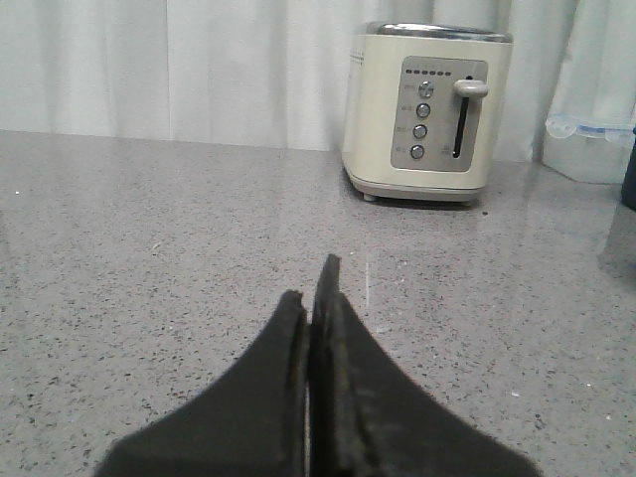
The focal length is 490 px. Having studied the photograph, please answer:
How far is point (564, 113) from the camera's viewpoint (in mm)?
738

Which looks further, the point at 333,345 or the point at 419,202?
the point at 419,202

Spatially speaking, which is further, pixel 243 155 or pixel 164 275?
pixel 243 155

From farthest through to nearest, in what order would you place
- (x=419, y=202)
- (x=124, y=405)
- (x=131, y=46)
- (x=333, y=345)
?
(x=131, y=46) → (x=419, y=202) → (x=124, y=405) → (x=333, y=345)

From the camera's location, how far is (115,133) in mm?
744

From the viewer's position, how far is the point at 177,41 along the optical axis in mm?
697

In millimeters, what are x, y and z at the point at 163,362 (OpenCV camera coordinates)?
(-81, 75, 258)

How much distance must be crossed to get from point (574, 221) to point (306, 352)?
1.633 ft

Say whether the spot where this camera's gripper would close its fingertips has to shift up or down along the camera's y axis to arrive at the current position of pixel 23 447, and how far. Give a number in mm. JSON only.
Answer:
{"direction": "down", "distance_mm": 61}

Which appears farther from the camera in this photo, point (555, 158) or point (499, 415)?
point (555, 158)

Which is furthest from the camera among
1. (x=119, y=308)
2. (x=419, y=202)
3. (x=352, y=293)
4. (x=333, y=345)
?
(x=419, y=202)

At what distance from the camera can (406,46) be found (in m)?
0.456

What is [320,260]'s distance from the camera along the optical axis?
0.384 meters

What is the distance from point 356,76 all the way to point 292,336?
48.0cm

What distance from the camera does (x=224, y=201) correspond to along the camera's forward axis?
506mm

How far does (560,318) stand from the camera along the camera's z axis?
0.324 meters

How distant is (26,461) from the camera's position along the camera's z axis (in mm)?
196

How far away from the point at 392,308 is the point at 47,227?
0.972ft

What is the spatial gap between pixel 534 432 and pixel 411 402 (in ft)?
0.635

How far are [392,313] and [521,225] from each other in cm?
23.9

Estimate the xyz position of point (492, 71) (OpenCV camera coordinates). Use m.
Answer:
(0.165, -0.140, 0.467)

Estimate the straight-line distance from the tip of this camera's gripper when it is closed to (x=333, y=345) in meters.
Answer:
0.031

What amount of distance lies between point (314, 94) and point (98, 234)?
1.369 ft

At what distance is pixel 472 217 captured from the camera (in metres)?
0.504

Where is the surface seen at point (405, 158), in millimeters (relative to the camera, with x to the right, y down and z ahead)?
(88, -60, 492)

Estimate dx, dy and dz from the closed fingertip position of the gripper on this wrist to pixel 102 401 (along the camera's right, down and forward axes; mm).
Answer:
(-99, 52, 113)

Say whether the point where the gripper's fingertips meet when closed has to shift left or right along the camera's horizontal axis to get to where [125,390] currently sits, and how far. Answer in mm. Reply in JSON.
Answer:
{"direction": "left", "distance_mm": 92}
